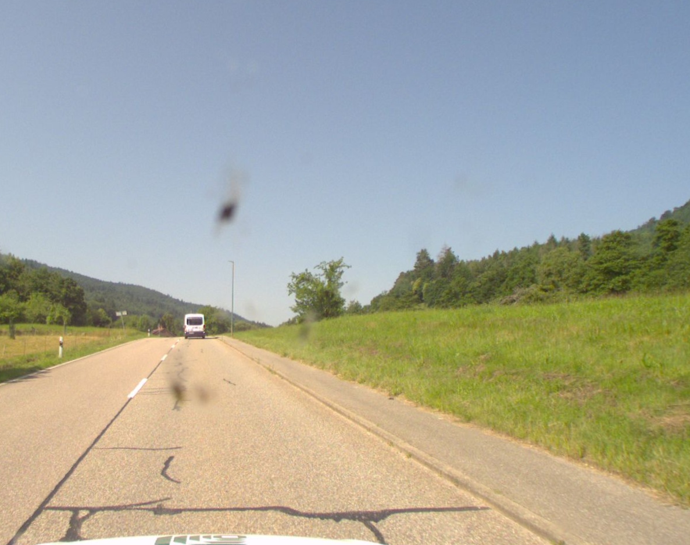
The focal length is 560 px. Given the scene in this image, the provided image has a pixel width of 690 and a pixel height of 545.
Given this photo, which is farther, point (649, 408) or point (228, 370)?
point (228, 370)

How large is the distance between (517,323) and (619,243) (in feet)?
278

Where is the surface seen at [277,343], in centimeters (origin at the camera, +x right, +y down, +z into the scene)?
(-376, 371, 3000)

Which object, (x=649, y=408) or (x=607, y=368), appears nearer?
(x=649, y=408)

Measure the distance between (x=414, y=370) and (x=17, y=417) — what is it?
7903 mm

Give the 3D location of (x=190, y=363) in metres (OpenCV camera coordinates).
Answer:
(-6.01, 3.47, 20.98)

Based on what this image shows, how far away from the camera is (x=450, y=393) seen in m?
9.70

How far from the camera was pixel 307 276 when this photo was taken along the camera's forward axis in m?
55.0

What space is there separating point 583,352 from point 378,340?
26.7 ft

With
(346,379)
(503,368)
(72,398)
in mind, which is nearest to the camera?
(503,368)

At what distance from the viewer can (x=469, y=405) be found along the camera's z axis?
8.90 metres

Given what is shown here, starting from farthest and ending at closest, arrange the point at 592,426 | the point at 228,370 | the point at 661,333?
the point at 228,370 → the point at 661,333 → the point at 592,426

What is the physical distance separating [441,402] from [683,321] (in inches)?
137

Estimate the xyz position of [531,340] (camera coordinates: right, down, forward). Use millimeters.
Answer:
(3136, 1258, 11361)

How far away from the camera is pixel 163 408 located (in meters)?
9.77

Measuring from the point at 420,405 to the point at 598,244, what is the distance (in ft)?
292

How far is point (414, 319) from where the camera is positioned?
1989 centimetres

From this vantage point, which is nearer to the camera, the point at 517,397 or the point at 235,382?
the point at 517,397

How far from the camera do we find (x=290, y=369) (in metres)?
17.1

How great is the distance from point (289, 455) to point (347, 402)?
389cm

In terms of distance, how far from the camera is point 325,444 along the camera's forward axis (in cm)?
707

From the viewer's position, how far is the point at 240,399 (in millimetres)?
11159

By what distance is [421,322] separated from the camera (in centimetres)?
1769
